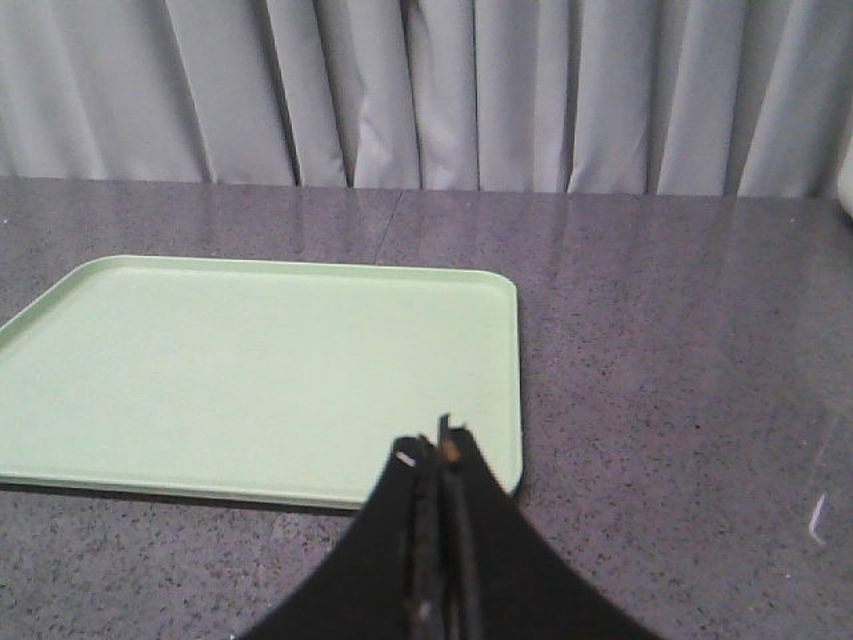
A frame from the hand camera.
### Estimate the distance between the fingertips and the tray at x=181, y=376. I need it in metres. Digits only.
0.36

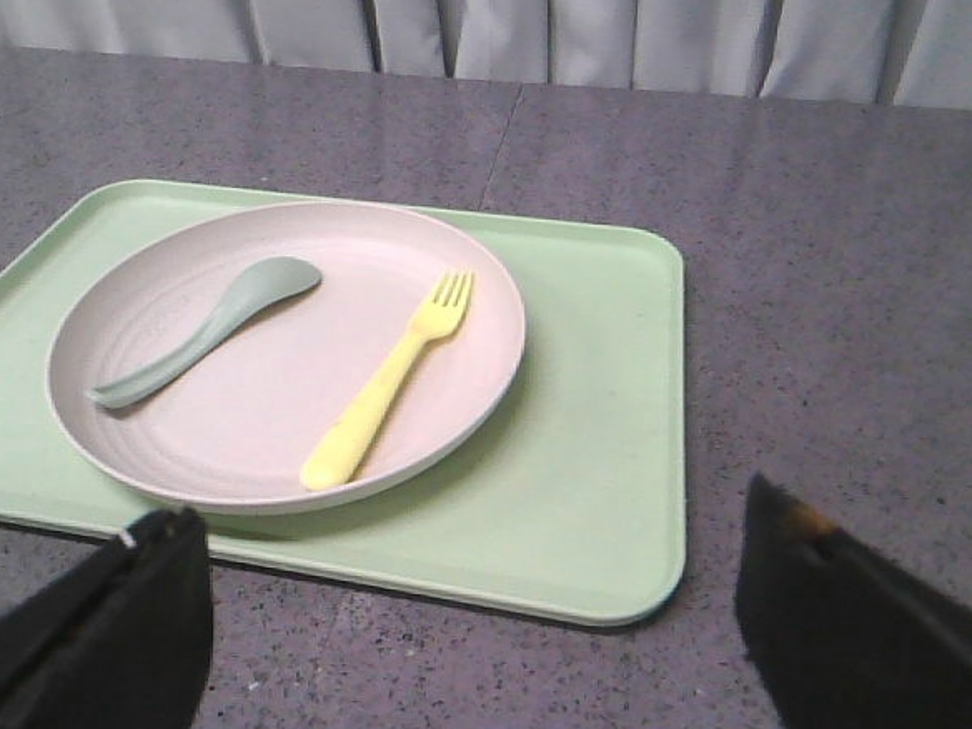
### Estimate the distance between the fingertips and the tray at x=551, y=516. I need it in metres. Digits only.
0.23

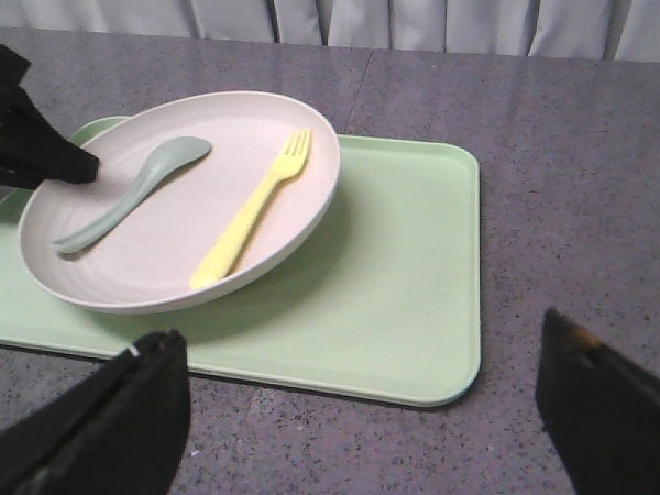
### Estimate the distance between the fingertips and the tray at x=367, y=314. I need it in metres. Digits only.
0.24

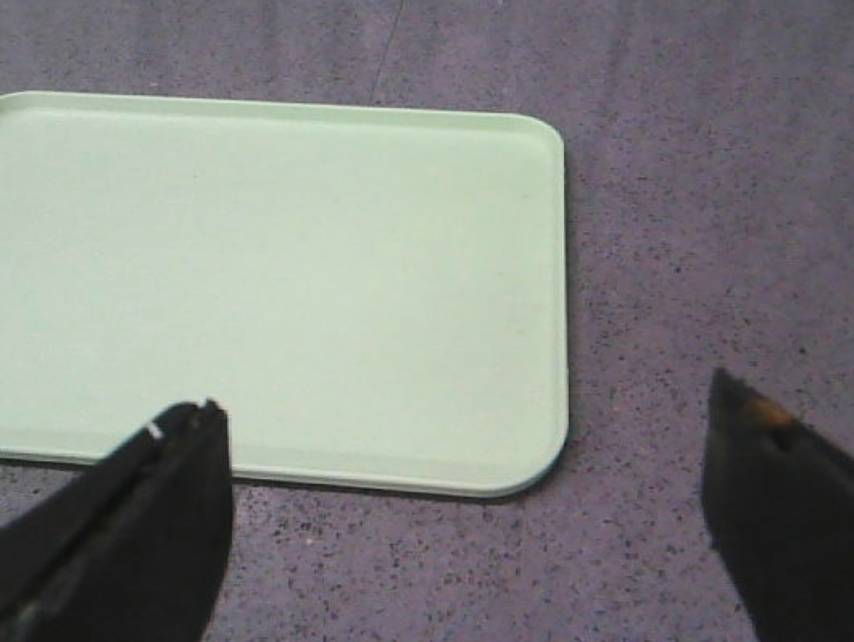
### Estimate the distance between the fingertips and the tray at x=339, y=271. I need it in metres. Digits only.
0.29

